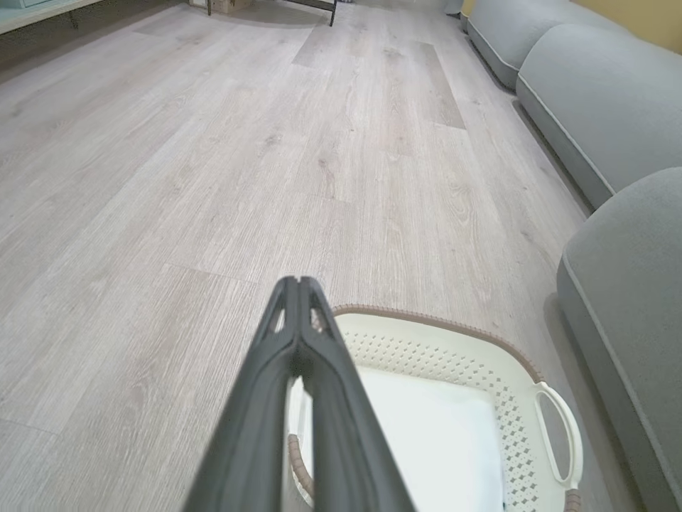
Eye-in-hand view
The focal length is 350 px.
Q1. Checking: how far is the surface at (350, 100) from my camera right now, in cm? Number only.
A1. 132.6

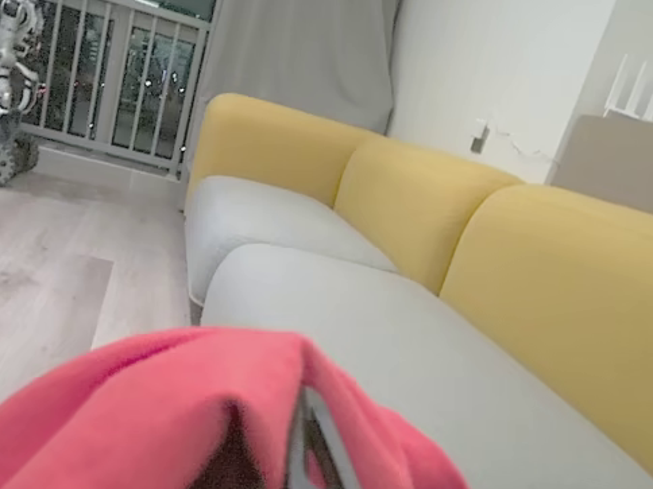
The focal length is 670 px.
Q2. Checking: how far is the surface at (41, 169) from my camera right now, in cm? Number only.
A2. 361.2

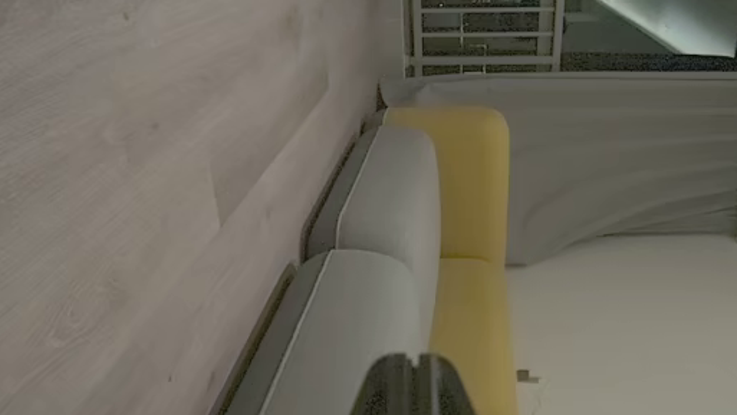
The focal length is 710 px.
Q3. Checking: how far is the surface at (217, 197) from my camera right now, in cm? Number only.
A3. 145.7

